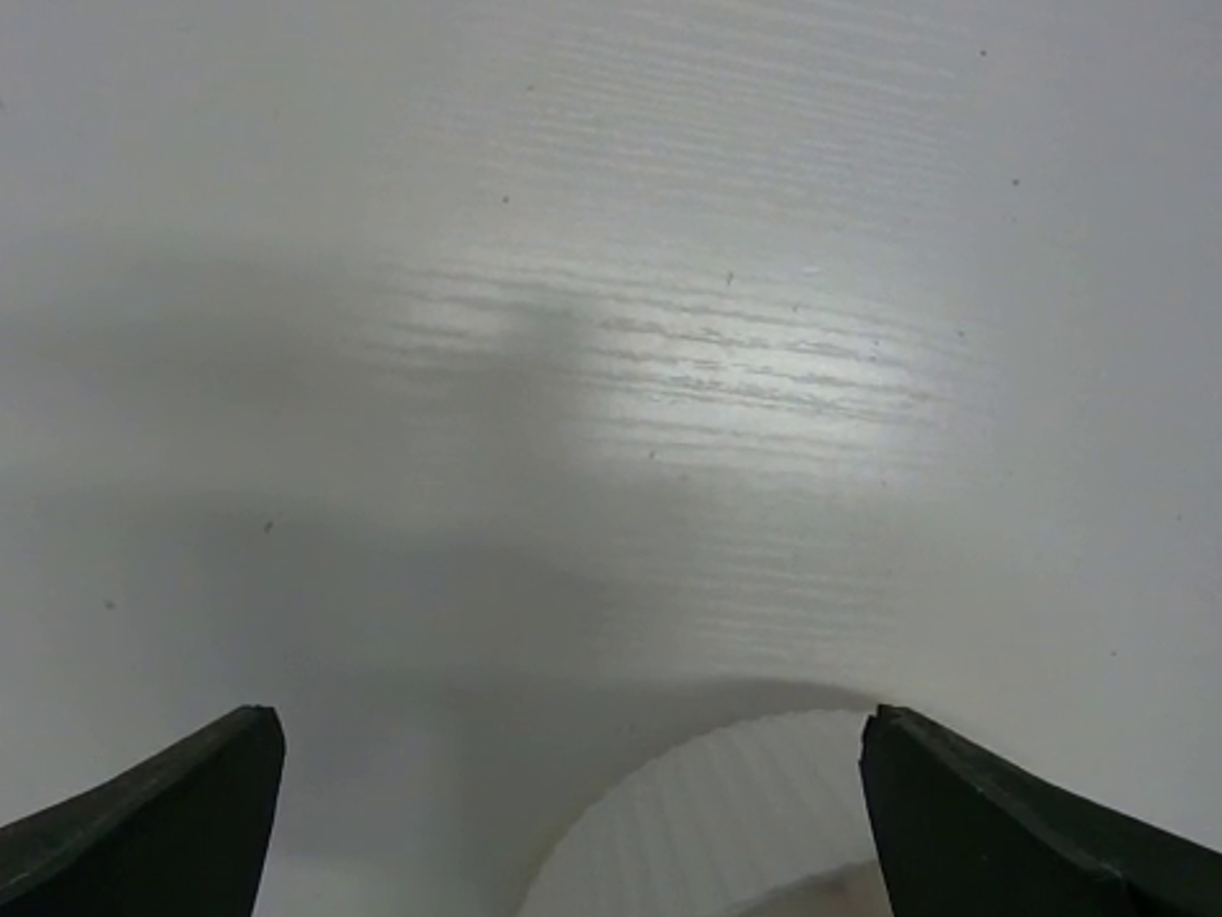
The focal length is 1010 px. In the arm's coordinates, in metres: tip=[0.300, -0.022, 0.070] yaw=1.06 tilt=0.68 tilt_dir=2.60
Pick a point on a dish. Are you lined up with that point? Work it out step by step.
Dish: pixel (685, 841)
Spot straight below the gripper: (561, 609)
Offset right in the picture ≈ 0.021 m
Offset up in the picture ≈ -0.029 m
Picture right, in the arm's axes = (cos(yaw), sin(yaw)) = (cos(1.06), sin(1.06)) = (0.489, 0.872)
Picture up, in the arm's axes = (-sin(yaw), cos(yaw)) = (-0.872, 0.489)
Move = offset right × picture right + offset up × picture up = 0.021 × (0.489, 0.872) + (-0.029) × (-0.872, 0.489) = (0.036, 0.004) m
New position = tip + move = (0.300, -0.022) + (0.036, 0.004) = (0.336, -0.018) m
Length of the move = √(0.036² + 0.004²) = 0.036 m
Lined up (within 0.02 m)? 0.036 ≥ 0.02, so no
